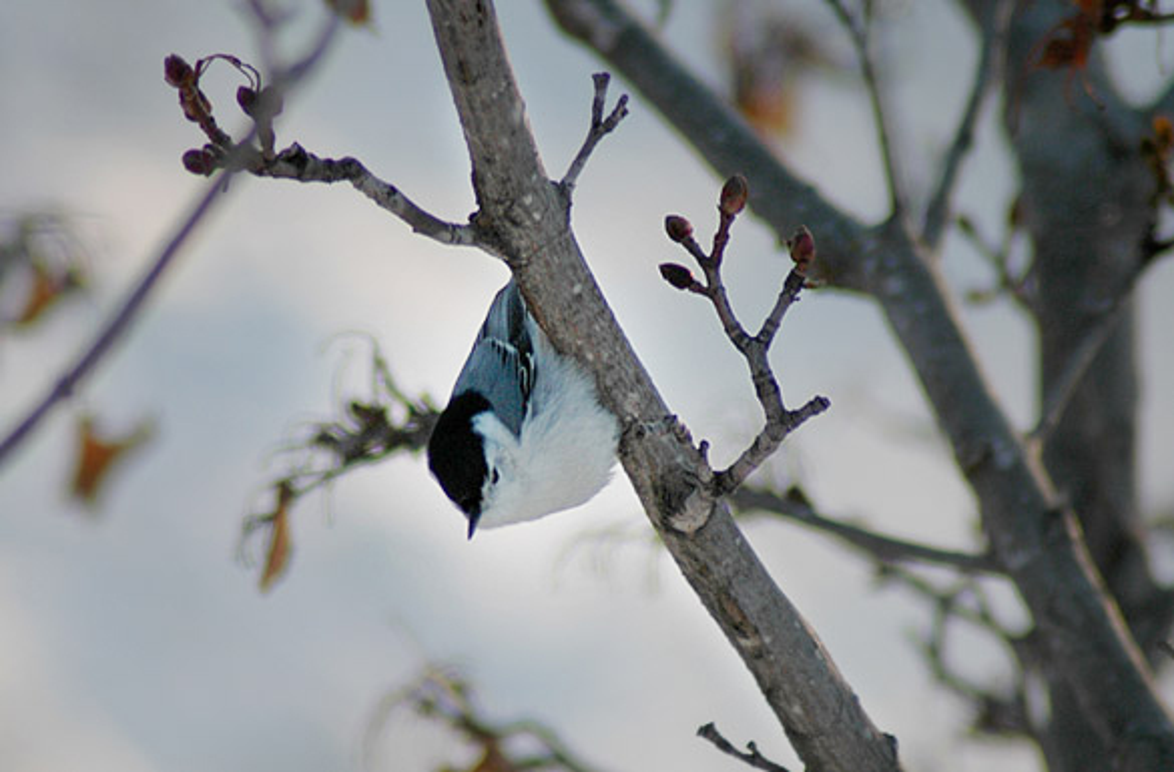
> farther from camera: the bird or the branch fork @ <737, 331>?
The bird.
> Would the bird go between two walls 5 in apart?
Yes.
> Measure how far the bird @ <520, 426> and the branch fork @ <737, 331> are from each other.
7.6 in.
